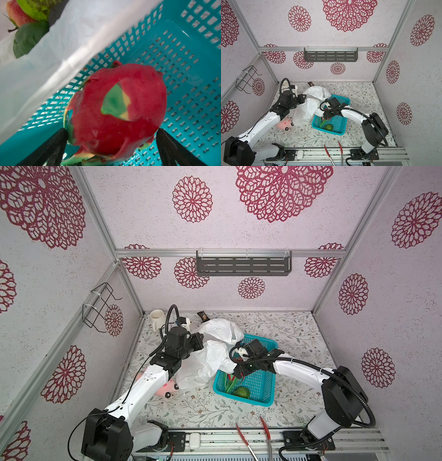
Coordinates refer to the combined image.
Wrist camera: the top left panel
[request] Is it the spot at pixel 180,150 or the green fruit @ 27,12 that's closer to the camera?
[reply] The spot at pixel 180,150, I think.
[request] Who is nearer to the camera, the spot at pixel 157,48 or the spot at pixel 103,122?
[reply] The nearer one is the spot at pixel 103,122.
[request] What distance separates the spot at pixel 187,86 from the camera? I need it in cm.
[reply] Estimated at 14 centimeters.
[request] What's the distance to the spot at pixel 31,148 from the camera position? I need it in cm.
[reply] I'd say 15 centimeters.
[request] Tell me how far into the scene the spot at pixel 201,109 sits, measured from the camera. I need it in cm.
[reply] 14 centimeters, roughly.
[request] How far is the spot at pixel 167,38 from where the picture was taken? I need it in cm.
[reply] Its depth is about 15 centimeters.
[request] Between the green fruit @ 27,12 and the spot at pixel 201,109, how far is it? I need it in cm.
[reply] Around 31 centimeters, point to point.
